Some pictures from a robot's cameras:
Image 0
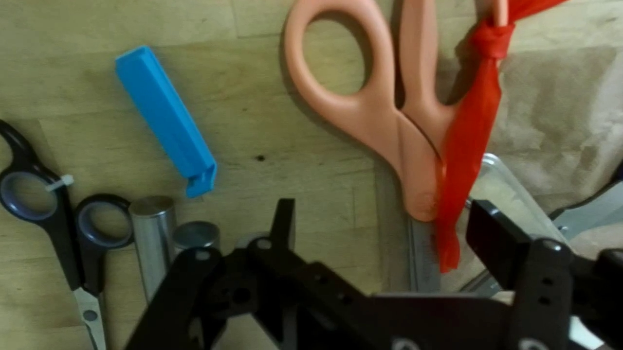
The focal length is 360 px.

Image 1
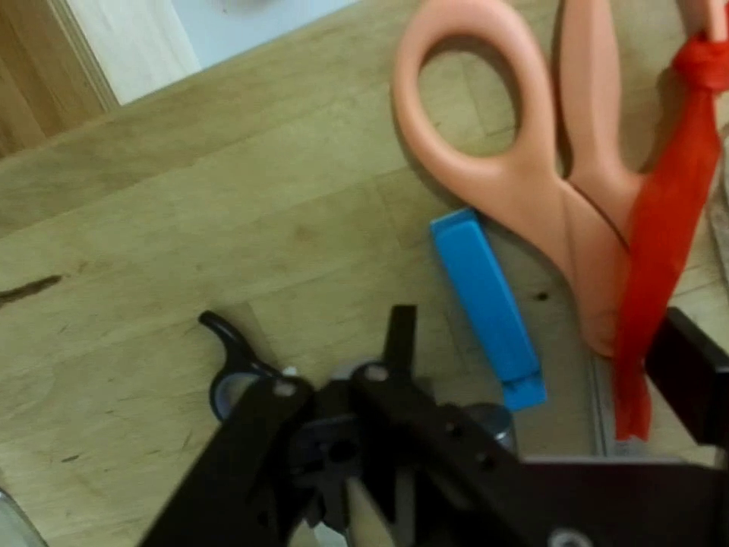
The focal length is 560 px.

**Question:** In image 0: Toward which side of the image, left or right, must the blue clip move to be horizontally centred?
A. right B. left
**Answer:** A

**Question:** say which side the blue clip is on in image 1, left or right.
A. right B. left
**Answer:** A

